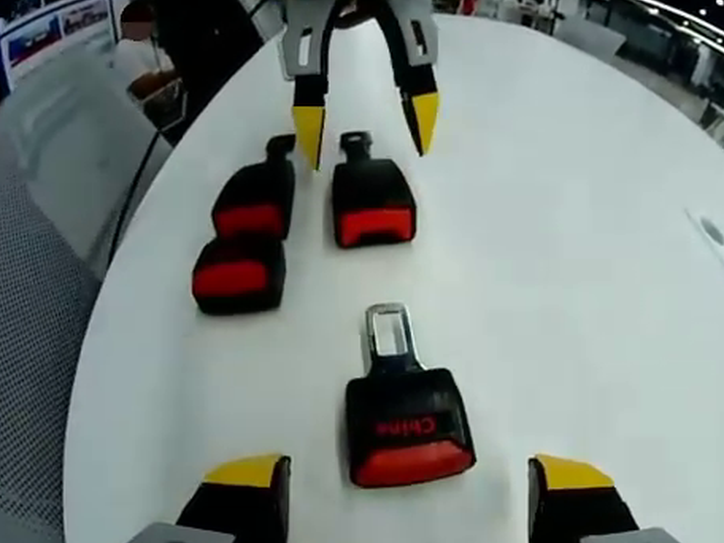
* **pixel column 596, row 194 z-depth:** 26.0 cm
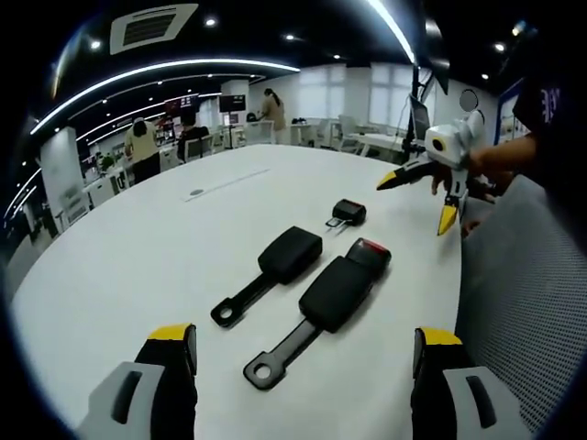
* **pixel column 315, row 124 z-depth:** 417.8 cm
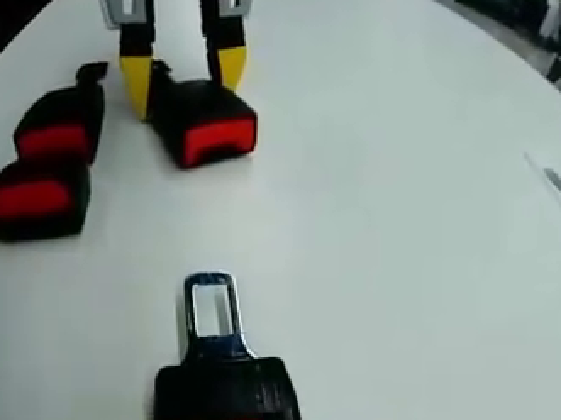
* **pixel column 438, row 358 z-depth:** 16.1 cm
